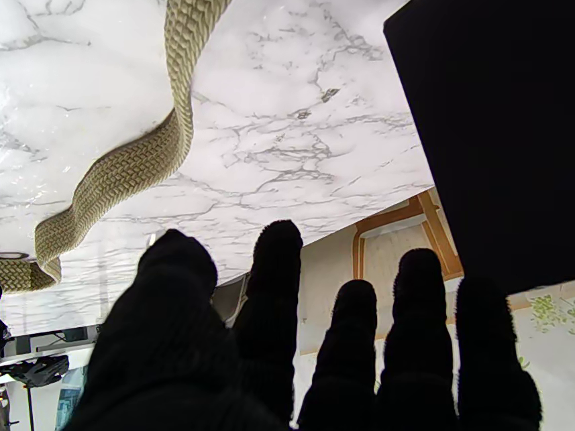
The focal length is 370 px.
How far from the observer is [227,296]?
1.00 metres

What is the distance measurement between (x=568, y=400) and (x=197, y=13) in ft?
1.78

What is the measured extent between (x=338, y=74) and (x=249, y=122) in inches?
2.66

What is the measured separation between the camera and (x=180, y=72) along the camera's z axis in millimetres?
180

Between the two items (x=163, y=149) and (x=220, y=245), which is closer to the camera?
(x=163, y=149)

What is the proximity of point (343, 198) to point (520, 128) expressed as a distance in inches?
11.89

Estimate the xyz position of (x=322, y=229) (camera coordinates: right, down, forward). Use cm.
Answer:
(5.4, 2.2, 55.4)

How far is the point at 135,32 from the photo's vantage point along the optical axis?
0.557ft

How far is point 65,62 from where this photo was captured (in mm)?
179

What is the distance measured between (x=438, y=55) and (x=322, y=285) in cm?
55.9

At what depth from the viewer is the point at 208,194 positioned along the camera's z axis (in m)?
0.35

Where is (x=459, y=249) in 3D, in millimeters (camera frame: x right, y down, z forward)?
(76, 15, 153)

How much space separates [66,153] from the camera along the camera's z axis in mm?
246

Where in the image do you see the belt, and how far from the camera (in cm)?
(132, 163), 25.5 cm

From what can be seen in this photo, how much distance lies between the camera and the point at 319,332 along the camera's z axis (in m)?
0.66

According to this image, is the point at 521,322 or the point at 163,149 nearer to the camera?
the point at 163,149

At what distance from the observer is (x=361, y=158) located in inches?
13.44

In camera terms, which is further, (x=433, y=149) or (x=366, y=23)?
(x=366, y=23)
